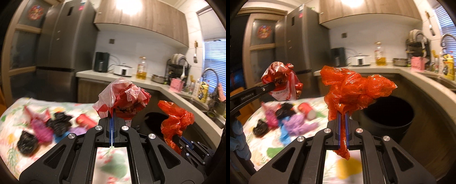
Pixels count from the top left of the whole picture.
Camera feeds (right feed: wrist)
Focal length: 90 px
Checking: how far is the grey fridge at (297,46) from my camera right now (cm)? 84.5 cm from the camera.
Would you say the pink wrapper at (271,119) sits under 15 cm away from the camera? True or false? false
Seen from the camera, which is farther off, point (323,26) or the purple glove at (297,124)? Point (323,26) lies farther out.
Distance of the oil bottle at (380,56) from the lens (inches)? It's 40.4 in away.
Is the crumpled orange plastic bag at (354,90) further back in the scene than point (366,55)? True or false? false
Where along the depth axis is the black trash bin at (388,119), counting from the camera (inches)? I'd estimate 15.7 in.
